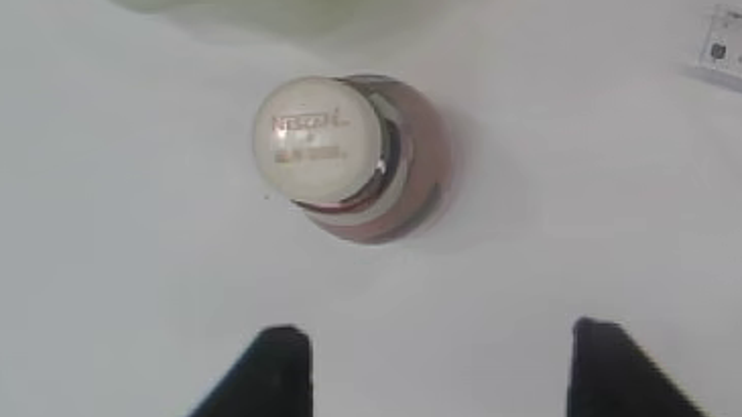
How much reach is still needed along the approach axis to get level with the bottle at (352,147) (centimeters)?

Approximately 12.9 cm.

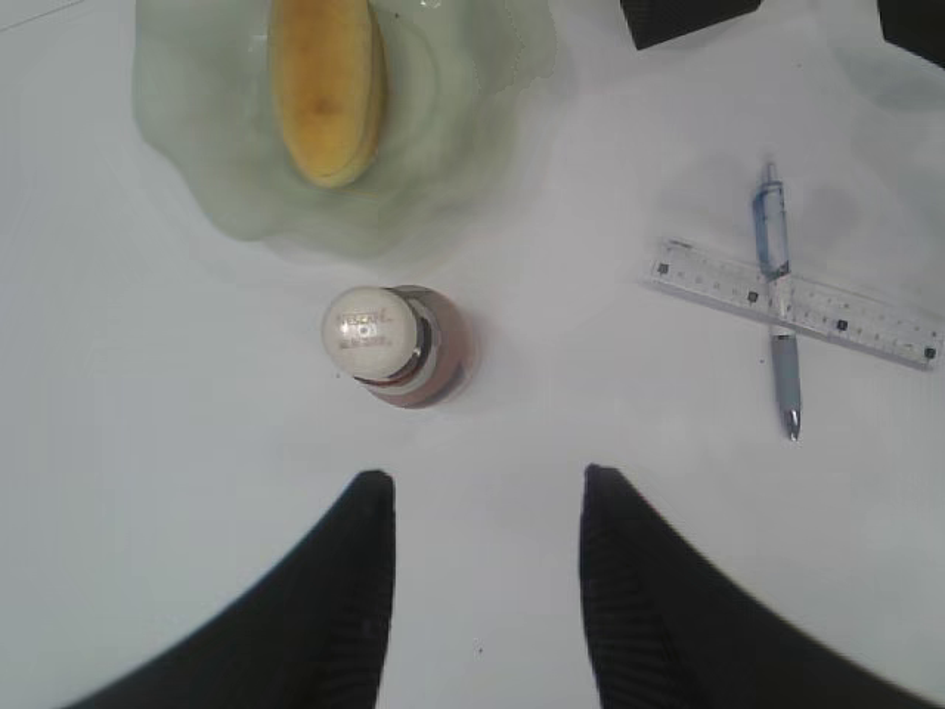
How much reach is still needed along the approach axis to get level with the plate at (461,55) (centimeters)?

Approximately 34.7 cm.

